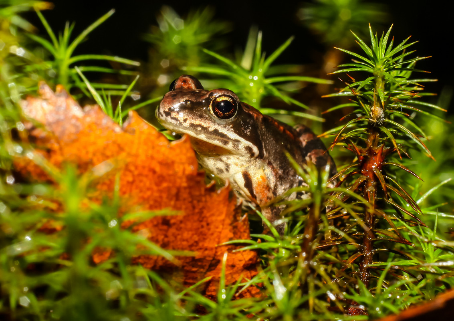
Operator: Can you tell how far the frog at (243, 144) is from the camera (cm)? Format: JSON
Robot: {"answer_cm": 8.4}
Operator: Give me the range from the camera to the dried leaf at (144, 184). Use cm. Format: JSON
Robot: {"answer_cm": 5.9}
Operator: How much distance separates the camera from the surface at (375, 74) (cm)? Format: JSON
Robot: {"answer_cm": 6.7}
Operator: Where along the depth axis is the surface at (244, 76), counting from the camera (cm)? Format: JSON
Robot: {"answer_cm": 9.8}
Operator: What's the camera's distance to the surface at (204, 265) (cm)? Format: JSON
Robot: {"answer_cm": 6.1}
Operator: Compute the depth of the surface at (210, 134) in camera coordinates. Use cm. Format: JSON
Robot: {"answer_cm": 8.0}
